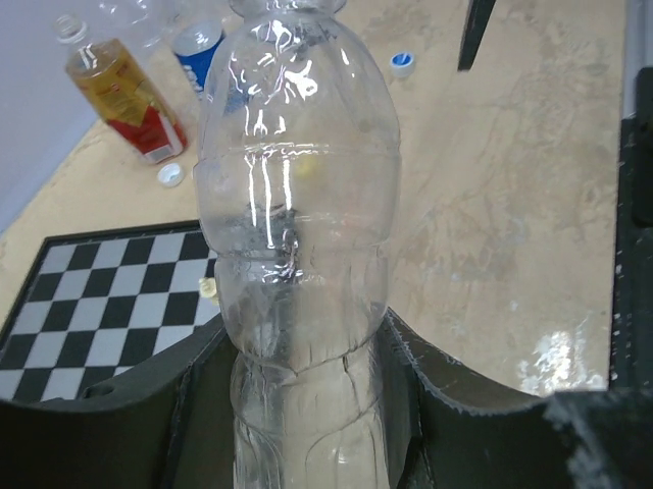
distance camera the point at (449, 202)
Approximately 398 millimetres.
Range to the point at (411, 305)?
Approximately 353 millimetres.
What depth would a depth sensor at the camera report for the point at (189, 224)?
Approximately 433 millimetres.
Of the point at (250, 396) and the point at (44, 71), is the latter farther from the camera? (Y/N)
Y.
what is distance of the point at (308, 172) to the camera
Approximately 88 millimetres.
In this picture, how far from the camera is the point at (387, 188)?
Approximately 101 millimetres.
